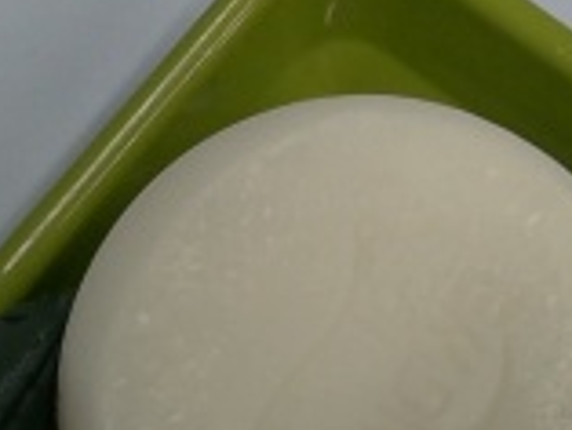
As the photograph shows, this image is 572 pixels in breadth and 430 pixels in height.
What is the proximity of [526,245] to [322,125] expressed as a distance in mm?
23

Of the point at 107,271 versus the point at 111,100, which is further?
the point at 111,100

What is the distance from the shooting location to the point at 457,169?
79 mm

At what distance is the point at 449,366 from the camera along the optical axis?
0.237ft

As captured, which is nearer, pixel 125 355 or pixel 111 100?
pixel 125 355

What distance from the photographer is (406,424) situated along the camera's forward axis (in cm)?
7.1

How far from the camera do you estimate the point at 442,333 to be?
73mm

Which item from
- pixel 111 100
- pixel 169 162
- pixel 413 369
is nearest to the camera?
pixel 413 369

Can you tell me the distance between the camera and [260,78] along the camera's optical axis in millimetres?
130

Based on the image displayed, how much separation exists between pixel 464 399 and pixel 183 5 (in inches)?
4.35

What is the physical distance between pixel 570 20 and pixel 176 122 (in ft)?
0.304

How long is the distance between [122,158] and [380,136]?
0.138 feet

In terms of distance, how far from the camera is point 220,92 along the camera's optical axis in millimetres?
121

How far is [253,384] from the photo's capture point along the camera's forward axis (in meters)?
0.072

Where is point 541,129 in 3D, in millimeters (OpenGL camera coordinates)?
(41, 14, -130)

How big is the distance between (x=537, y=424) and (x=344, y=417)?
18 millimetres

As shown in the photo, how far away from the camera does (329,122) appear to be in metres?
0.081

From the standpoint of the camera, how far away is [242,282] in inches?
2.97

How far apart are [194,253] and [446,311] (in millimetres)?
25

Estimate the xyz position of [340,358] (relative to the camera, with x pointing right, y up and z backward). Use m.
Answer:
(0.005, -0.013, -0.072)

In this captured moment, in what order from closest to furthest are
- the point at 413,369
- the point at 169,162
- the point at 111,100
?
the point at 413,369
the point at 169,162
the point at 111,100

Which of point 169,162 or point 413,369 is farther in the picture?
point 169,162

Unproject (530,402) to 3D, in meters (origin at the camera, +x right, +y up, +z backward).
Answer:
(0.023, -0.017, -0.072)
